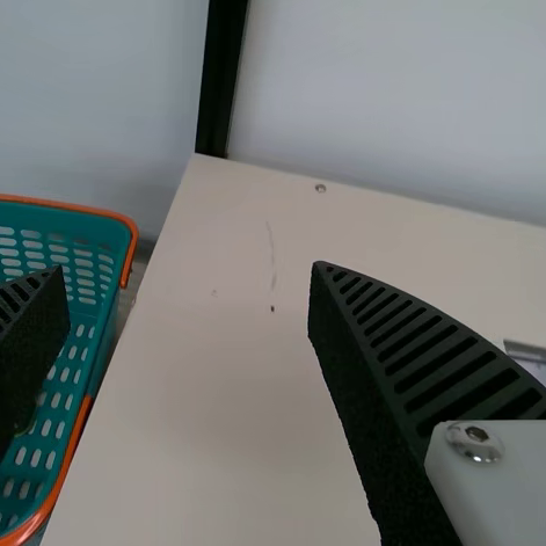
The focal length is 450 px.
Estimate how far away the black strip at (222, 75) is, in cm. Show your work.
True span ≈ 3.9 cm
Opposite edges: (202, 73), (237, 78)
Apparent span = √((237 - 202)² + (78 - 73)²) = 35 px
Distance from the camera = focal length · true span / apparent span = 450 · 3.9 / 35 = 50.1 cm
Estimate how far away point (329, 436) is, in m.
0.36
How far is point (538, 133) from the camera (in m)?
0.55
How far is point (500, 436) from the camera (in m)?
0.07
